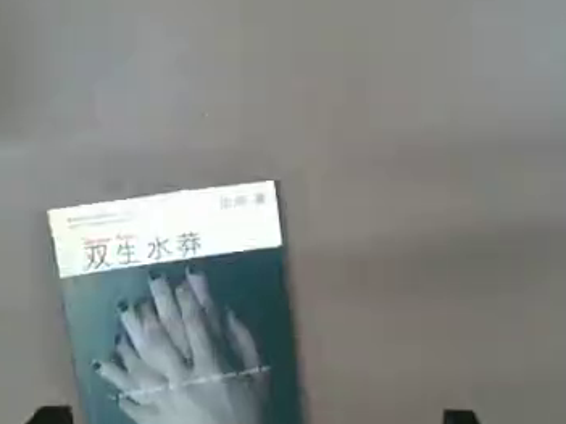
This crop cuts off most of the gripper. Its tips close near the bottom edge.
how far ahead of the gripper tips is the book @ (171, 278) along its axis
In centimeters, please. Roughly is fine. Answer: ~31 cm
Check whether the end effector's approach axis comes within 4.8 cm of the book. Yes or no? Answer: no
